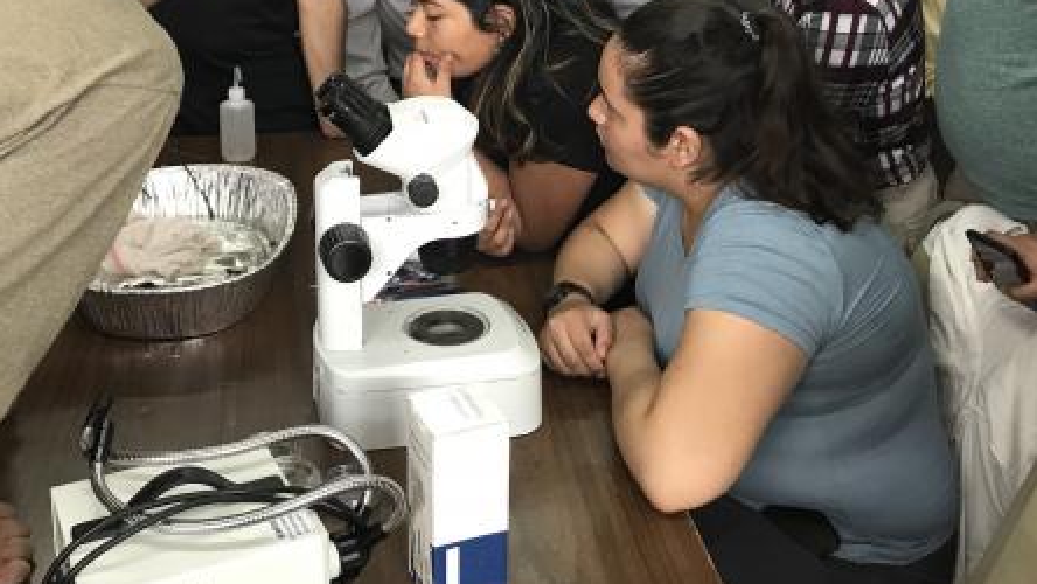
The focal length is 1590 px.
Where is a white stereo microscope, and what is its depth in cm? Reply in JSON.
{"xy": [379, 248], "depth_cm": 145.5}
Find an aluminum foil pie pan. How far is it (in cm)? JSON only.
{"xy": [223, 262], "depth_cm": 165.6}
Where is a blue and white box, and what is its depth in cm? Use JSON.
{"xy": [458, 498], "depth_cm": 121.4}
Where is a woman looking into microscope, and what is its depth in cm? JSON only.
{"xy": [510, 68], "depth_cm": 193.0}
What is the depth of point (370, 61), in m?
2.438
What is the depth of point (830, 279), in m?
1.503
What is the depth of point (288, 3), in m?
2.247
